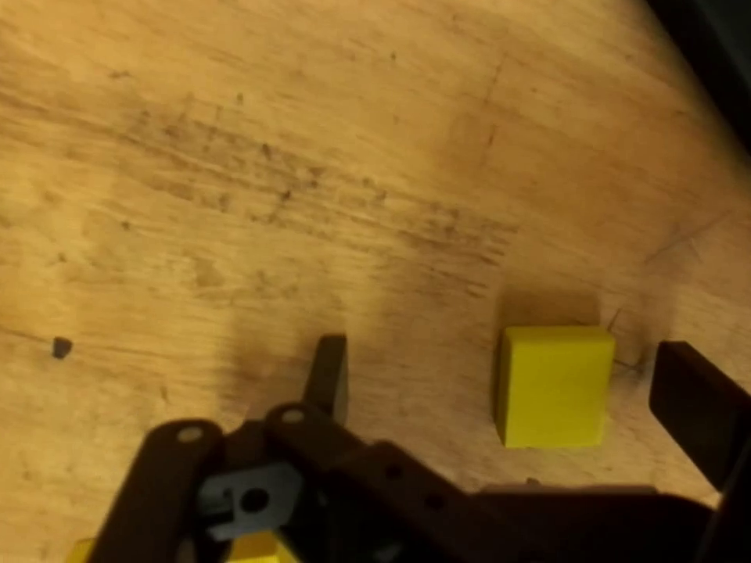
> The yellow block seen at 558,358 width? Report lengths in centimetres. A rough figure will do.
3
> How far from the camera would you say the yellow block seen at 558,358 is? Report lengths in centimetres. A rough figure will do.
15
